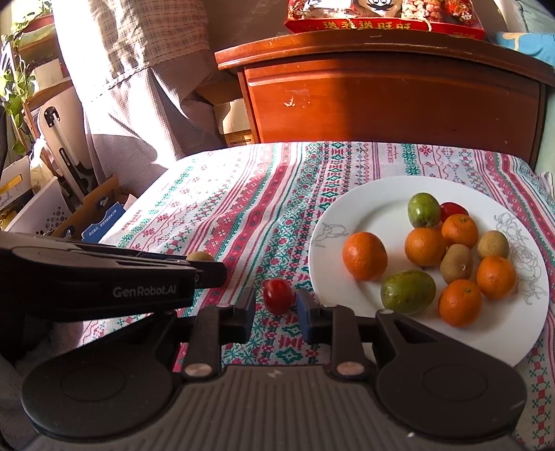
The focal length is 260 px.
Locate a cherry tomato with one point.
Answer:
(277, 296)

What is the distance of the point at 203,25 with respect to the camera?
47.6cm

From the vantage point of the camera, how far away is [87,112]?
462 millimetres

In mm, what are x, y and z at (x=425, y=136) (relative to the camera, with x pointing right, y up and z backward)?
(202, 129, -285)

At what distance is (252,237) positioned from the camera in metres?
0.233

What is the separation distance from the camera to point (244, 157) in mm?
356

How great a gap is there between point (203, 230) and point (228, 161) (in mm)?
149

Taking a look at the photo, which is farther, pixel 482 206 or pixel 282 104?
pixel 282 104

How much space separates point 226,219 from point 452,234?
0.207 meters

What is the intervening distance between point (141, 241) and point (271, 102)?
0.256 meters

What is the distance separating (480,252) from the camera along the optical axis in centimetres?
14.6

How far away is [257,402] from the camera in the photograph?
0.046 m

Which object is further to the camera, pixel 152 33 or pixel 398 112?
pixel 152 33

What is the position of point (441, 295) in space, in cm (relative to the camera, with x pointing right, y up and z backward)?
(10.2, -3.8, -13.0)

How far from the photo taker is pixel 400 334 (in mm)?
75

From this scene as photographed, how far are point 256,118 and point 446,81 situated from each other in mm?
279

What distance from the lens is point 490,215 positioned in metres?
0.177

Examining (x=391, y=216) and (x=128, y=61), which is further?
(x=128, y=61)
